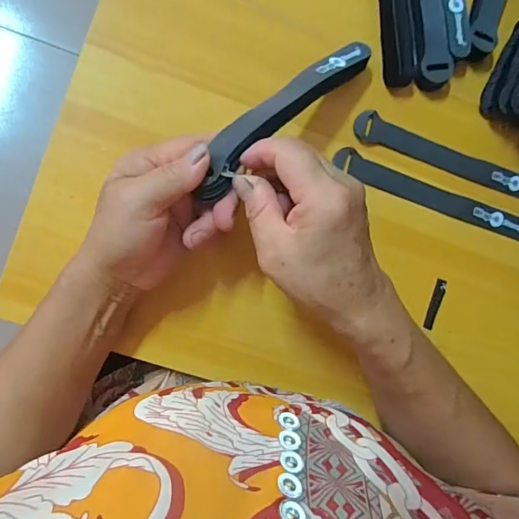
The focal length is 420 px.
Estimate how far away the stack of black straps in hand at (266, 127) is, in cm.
29.7
